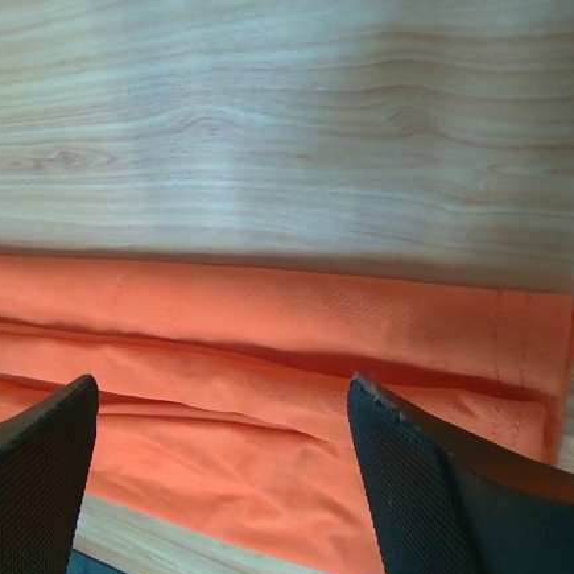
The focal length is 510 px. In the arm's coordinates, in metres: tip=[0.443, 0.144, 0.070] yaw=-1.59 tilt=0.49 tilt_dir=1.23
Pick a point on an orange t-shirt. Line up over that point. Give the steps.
Orange t-shirt: at (209, 317)
Going straight down, the gripper lands at: (277, 304)
Error right in the image ≈ -0.028 m
Error up in the image ≈ -0.016 m
Image right, in the arm's axes = (cos(yaw), sin(yaw)) = (cos(-1.59), sin(-1.59)) = (-0.019, -1.000)
Image up, in the arm's axes = (-sin(yaw), cos(yaw)) = (1.000, -0.019)
Move = error right × image right + error up × image up = -0.028 × (-0.019, -1.000) + (-0.016) × (1.000, -0.019) = (-0.015, 0.028) m
New position = tip + move = (0.443, 0.144) + (-0.015, 0.028) = (0.428, 0.172) m
Distance to move = √((-0.015)² + 0.028²) = 0.032 m
Lined up before the move (within 0.02 m)? 0.032 ≥ 0.02, so no
